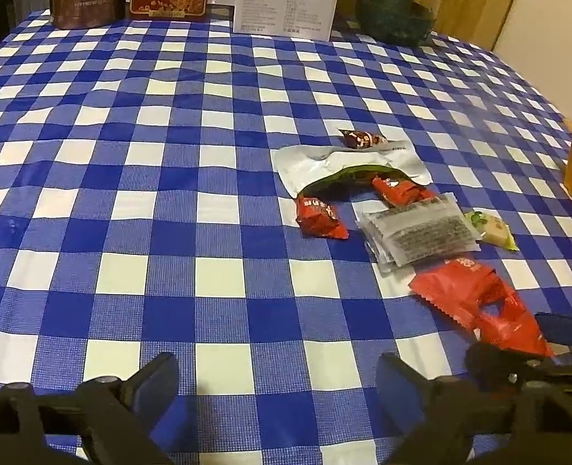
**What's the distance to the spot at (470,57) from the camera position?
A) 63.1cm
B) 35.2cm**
A

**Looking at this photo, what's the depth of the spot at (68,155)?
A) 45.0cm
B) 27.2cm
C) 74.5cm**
B

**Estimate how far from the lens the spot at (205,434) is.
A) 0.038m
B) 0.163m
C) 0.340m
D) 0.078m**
B

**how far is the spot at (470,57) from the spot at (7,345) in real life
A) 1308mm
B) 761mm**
B

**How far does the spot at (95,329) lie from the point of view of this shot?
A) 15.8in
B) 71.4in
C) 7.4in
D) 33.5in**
C

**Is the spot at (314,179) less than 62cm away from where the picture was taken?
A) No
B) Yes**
B

